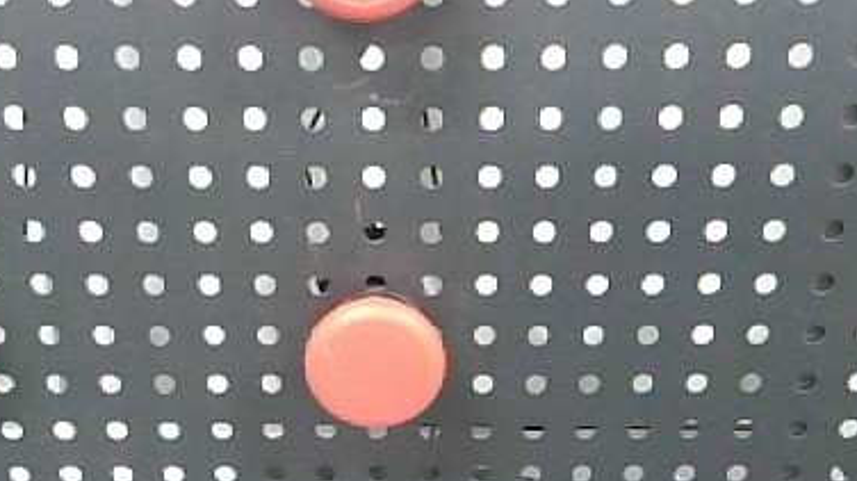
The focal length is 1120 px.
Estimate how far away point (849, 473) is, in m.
0.35
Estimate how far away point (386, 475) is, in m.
0.35
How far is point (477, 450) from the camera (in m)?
0.34
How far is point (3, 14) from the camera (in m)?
0.29
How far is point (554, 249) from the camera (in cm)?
31.4
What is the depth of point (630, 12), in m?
0.29
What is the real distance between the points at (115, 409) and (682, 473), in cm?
17.4
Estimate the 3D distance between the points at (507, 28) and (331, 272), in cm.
8.1
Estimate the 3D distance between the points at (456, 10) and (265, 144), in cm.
6.1
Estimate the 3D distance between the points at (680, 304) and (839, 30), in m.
0.08
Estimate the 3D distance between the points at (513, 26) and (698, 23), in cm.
4.8
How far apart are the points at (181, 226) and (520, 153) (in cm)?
9.5
